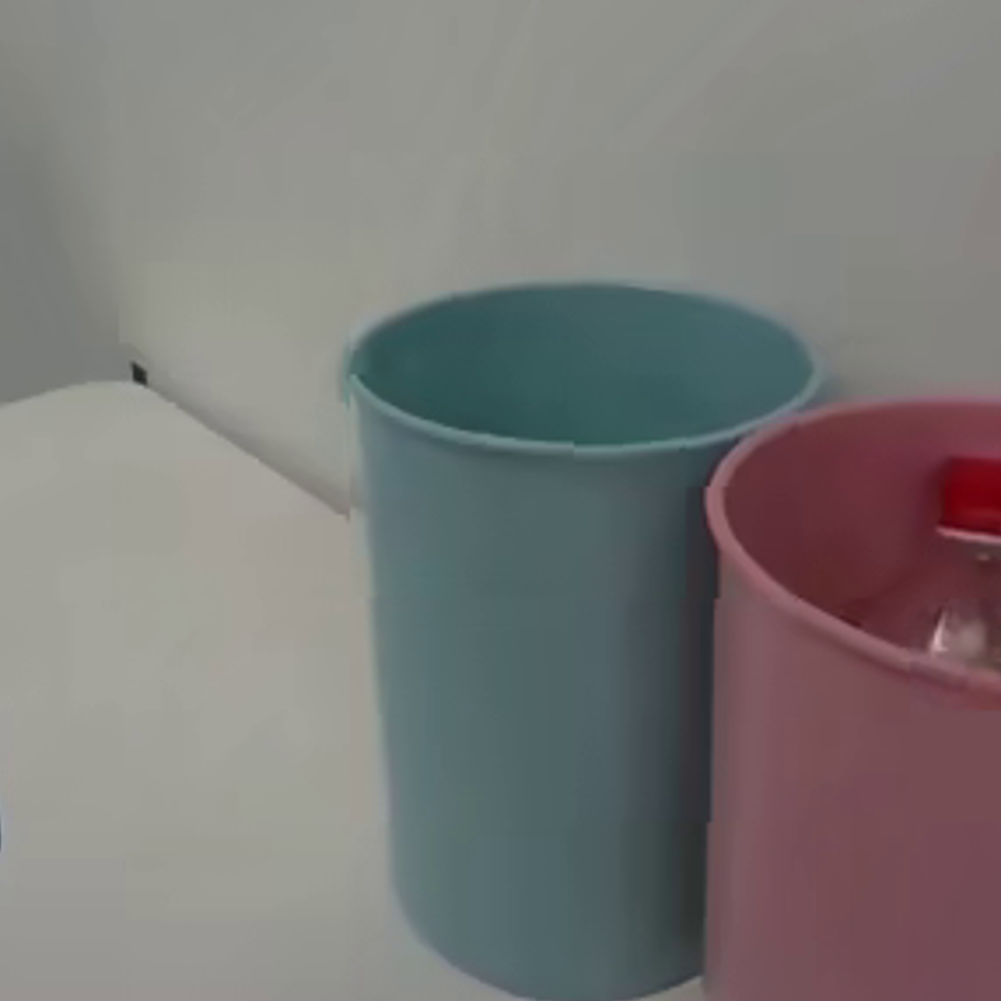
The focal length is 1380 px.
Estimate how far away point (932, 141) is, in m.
0.459
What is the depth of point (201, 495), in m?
0.896
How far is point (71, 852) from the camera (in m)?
0.576
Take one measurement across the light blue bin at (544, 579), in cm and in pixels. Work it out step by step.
True span ≈ 26.1 cm
Edge pixels: (462, 963), (601, 285)
Span in the image = √((601 - 462)² + (963 - 285)²) = 692 px
